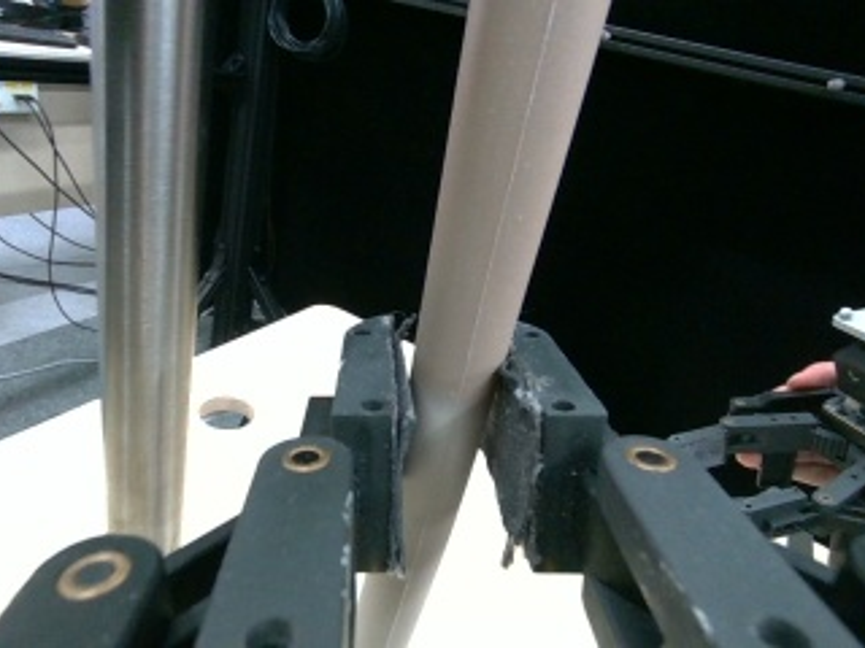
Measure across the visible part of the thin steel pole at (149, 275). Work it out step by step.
Actual size ≈ 1.7 cm
Opposite edges: (101, 275), (195, 275)
Size in the image = 195 - 101 = 94 px
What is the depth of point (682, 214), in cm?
95.9
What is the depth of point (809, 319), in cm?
90.5
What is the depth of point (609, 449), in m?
0.072
